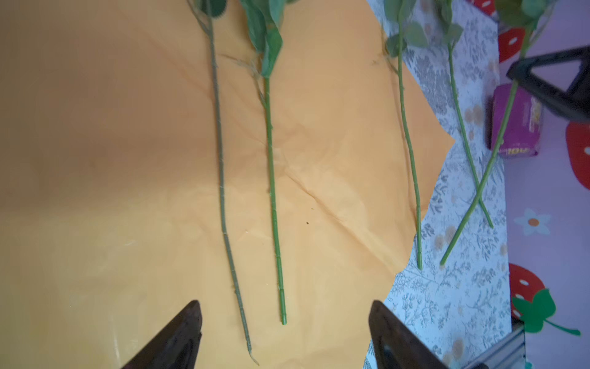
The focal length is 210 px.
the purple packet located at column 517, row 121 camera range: 418 millimetres
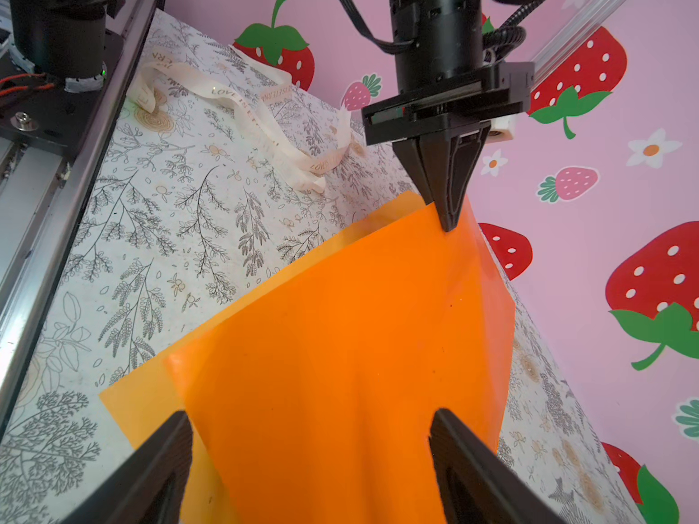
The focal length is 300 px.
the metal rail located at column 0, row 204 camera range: 174 millimetres
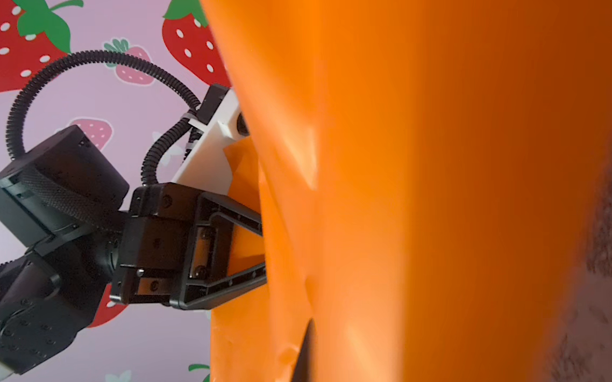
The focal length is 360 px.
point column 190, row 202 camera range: 239 millimetres
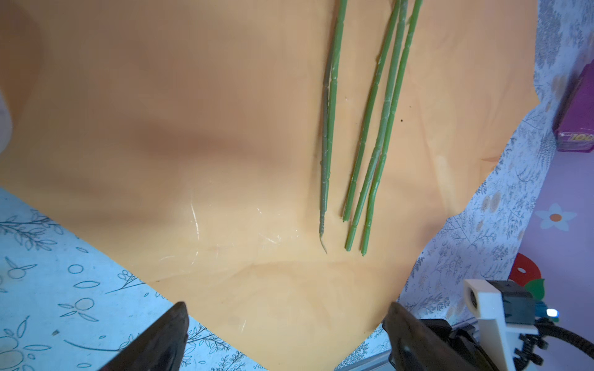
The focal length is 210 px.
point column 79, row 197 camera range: 113 millimetres
